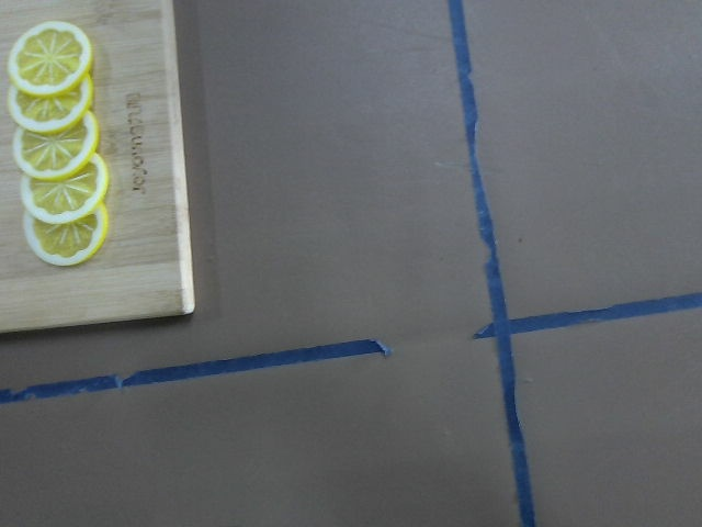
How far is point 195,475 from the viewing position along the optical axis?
0.354 metres

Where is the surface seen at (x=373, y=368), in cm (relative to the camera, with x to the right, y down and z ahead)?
(1.5, 7.4, 35.2)

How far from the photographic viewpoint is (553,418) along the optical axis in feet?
1.127

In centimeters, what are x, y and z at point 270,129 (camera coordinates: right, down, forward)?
(-5.9, -9.5, 36.4)

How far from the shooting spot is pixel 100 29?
1.174ft

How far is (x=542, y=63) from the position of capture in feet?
1.170

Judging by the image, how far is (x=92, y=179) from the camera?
345 millimetres

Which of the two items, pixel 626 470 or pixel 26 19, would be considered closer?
pixel 626 470

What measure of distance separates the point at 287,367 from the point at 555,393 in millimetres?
184

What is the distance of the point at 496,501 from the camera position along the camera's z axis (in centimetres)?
34.3

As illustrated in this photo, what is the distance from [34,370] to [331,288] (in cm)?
22.2

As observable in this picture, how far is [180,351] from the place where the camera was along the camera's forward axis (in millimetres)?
359

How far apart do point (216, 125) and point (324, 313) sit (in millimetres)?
156

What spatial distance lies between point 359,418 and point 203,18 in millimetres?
310

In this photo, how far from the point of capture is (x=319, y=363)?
354 mm

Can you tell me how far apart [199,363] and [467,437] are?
19.3cm

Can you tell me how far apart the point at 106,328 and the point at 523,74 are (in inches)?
13.64

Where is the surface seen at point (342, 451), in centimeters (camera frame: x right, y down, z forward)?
(-0.7, 13.1, 35.0)

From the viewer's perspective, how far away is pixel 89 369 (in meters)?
0.362
